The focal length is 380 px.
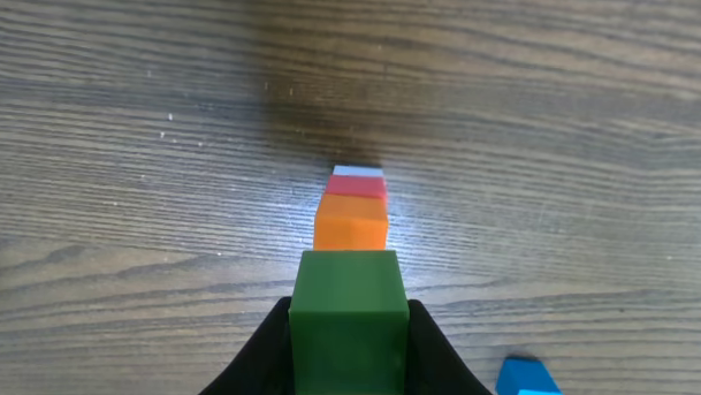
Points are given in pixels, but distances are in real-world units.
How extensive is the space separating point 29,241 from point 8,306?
5.2cm

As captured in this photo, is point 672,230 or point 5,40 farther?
point 672,230

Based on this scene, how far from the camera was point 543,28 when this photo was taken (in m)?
0.184

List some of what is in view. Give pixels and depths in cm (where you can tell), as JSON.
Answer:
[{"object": "red cube", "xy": [358, 187]}, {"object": "green cube", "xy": [349, 314], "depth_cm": 8.0}, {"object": "orange cube", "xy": [351, 223], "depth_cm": 13.1}]

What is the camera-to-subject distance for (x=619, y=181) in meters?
0.204

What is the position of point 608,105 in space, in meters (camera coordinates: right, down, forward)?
(0.132, -0.047, 0.193)

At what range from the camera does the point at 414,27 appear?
18.4 cm

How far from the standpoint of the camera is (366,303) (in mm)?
82

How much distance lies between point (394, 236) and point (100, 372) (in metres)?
0.218

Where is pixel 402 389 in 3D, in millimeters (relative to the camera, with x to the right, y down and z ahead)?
(8, 29, 57)

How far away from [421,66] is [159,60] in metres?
0.133

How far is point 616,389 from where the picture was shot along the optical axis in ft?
0.800

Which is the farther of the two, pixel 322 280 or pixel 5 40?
pixel 5 40

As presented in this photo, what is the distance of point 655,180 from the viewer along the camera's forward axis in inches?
8.01

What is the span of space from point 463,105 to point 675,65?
106 millimetres

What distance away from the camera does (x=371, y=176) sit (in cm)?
18.1

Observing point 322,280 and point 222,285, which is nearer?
point 322,280

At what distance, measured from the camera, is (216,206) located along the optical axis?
8.34 inches
